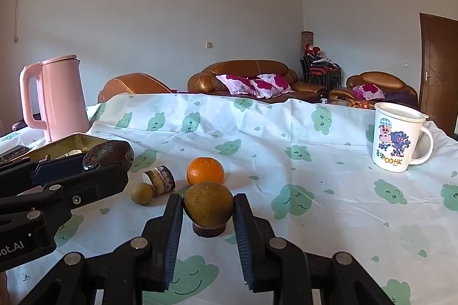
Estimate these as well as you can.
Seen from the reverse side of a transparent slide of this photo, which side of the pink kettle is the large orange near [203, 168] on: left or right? left
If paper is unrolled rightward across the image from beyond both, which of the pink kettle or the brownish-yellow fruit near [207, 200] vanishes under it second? the brownish-yellow fruit
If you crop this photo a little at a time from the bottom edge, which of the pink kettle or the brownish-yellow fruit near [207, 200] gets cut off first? the brownish-yellow fruit
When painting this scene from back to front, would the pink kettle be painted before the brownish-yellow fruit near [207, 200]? yes
